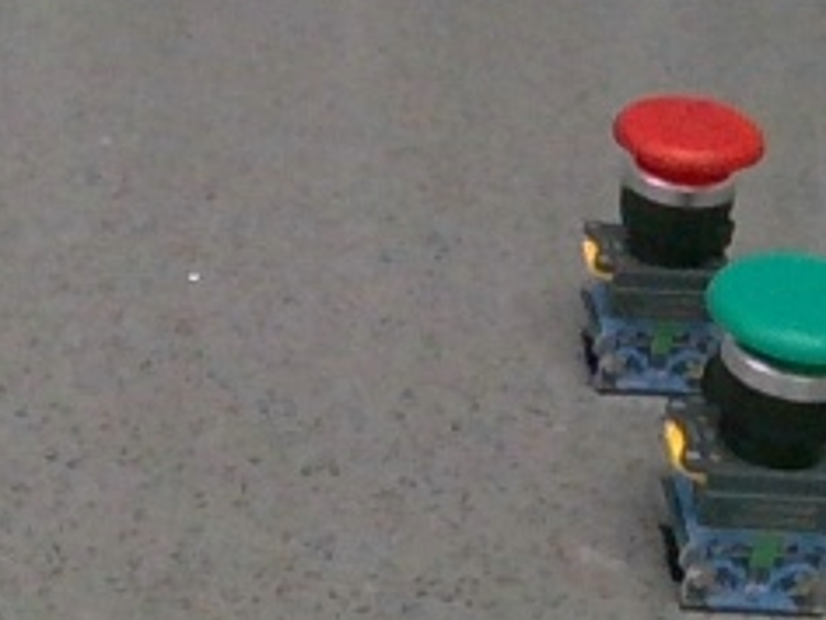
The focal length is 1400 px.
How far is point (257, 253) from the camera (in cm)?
43.9
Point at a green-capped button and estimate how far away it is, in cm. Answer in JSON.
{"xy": [806, 313], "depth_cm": 26.9}
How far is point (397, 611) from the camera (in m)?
0.303
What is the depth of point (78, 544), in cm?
31.9
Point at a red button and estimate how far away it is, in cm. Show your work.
Location: (680, 138)
Opposite edges: (617, 140), (761, 140)
Span in pixels = 761 - 617 = 144 px
Actual span ≈ 3.5 cm
Distance from the camera = focal length · actual span / span in pixels = 1400 · 3.5 / 144 = 34.0 cm
